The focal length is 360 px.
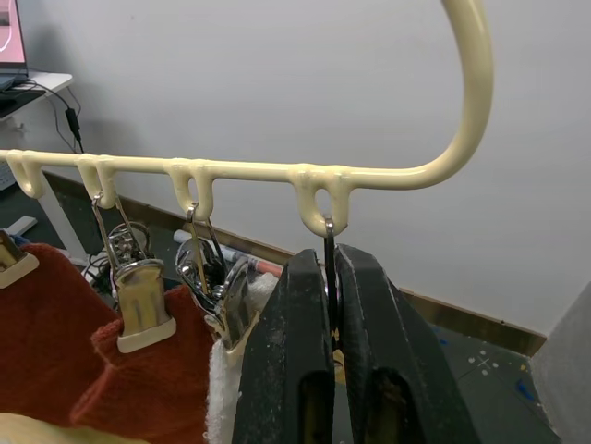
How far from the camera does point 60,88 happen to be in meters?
0.940

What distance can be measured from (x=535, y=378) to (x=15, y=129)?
4.941 ft

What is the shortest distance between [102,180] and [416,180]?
0.102 meters

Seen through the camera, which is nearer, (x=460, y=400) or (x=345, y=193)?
(x=460, y=400)

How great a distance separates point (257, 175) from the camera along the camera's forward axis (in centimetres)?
10.4

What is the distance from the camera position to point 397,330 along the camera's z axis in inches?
2.61

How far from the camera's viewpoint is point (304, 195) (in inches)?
3.90

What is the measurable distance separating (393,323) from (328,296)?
23 millimetres

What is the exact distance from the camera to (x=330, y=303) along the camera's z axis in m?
0.088

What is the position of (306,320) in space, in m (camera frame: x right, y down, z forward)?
(0.002, 0.019, 0.068)

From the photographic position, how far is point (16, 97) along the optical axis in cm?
87.2

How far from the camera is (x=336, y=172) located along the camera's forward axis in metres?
0.095

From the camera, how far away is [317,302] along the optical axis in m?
0.073

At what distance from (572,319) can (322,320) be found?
103.0cm

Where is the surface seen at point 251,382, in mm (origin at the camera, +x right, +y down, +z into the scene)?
(-8, 28, 61)

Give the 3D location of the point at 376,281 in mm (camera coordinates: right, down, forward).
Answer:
(17, 13, 78)

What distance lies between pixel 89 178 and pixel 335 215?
0.088 metres

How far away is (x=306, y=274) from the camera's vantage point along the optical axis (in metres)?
0.081
